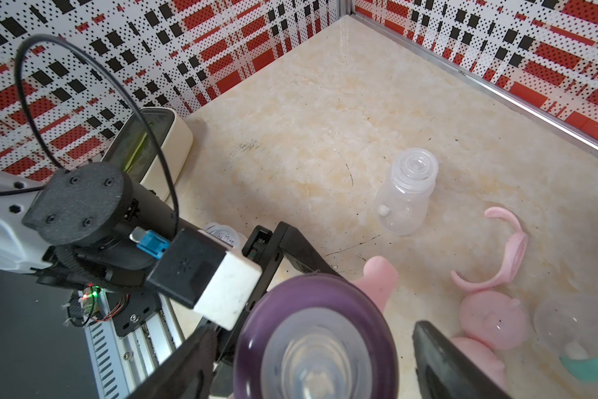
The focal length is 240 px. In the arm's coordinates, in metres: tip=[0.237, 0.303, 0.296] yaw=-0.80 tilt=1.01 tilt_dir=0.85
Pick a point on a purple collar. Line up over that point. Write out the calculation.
Purple collar: pixel (318, 289)
Where the gripper would land: (312, 344)
Error right in the image ≈ 0.003 m
Error up in the image ≈ 0.018 m
Image right, in the arm's axes = (cos(yaw), sin(yaw)) = (cos(-0.80), sin(-0.80)) = (0.697, -0.717)
Image up, in the arm's axes = (-sin(yaw), cos(yaw)) = (0.717, 0.697)
Move = error right · image right + error up · image up = 0.003 · (0.697, -0.717) + 0.018 · (0.717, 0.697) = (0.015, 0.010) m
New position = tip + move = (0.237, 0.303) + (0.015, 0.010) = (0.252, 0.313) m
Length of the move = √(0.015² + 0.010²) = 0.018 m
Lined up already (within 0.02 m)? 0.018 < 0.02, so yes
